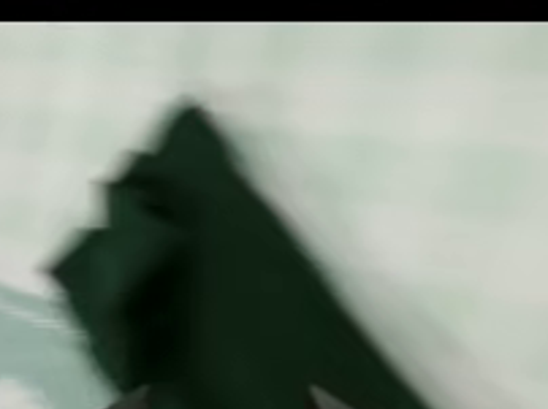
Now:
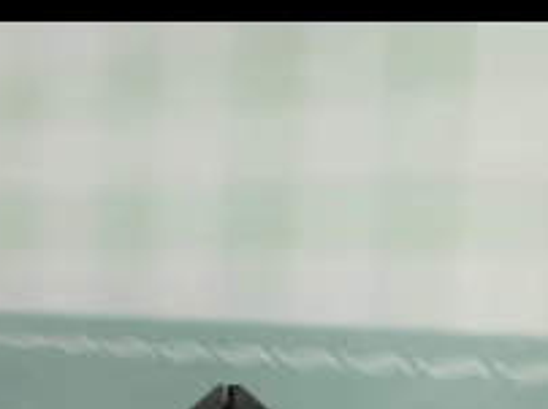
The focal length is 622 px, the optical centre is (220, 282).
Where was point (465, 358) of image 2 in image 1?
out of view
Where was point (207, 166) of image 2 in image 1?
out of view
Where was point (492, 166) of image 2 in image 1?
out of view
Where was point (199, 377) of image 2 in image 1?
out of view
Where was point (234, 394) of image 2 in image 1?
on the gripper
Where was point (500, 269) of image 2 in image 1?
out of view
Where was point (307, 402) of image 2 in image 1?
out of view
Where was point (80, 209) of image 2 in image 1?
[407, 313]
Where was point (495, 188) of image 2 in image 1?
out of view
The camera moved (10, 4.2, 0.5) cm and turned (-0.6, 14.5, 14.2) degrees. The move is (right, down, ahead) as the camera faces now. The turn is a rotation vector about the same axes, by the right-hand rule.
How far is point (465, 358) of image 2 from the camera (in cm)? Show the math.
In image 1: out of view, so can't triangulate
Depth: about 30.1 cm
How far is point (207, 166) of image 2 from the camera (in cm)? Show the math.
In image 1: out of view, so can't triangulate
Depth: about 34.0 cm
